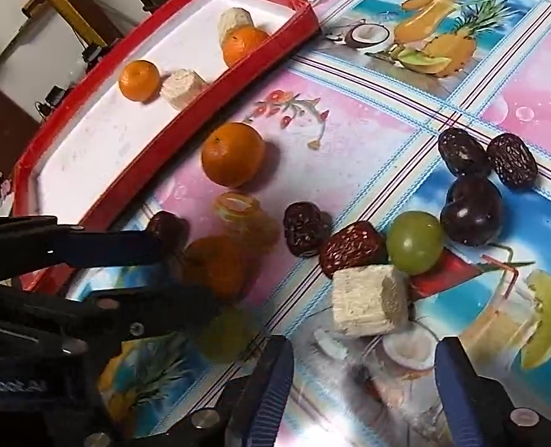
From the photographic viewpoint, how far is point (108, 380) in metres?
0.21

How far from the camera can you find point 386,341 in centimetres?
14.6

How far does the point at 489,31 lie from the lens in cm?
19.4

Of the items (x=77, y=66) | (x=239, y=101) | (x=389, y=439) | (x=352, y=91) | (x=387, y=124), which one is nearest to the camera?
(x=389, y=439)

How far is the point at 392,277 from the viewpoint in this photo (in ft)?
0.44

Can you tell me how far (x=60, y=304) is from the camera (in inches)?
4.32

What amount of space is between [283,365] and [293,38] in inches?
8.61

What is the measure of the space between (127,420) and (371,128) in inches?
8.50

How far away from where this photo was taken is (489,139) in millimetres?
163

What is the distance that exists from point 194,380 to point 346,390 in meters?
0.08

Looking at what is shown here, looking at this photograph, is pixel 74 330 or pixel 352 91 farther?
pixel 352 91

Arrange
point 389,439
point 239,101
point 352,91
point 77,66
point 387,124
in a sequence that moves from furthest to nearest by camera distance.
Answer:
point 77,66 > point 239,101 > point 352,91 > point 387,124 > point 389,439

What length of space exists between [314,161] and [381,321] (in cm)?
10.4

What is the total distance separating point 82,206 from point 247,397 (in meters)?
0.27

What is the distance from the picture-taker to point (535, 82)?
0.535 feet

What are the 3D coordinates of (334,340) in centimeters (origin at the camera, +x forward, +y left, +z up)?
(15.7, -2.4, -5.0)

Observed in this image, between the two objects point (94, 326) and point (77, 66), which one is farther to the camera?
point (77, 66)

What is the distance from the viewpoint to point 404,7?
0.24 meters

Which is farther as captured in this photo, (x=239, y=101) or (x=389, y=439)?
(x=239, y=101)

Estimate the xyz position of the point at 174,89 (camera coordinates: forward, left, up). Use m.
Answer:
(0.267, 0.079, 0.099)

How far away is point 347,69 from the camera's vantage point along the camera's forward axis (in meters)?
0.23

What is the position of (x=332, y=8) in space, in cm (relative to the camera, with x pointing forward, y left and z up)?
(27.7, -3.7, 17.7)

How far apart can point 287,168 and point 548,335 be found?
0.514 feet
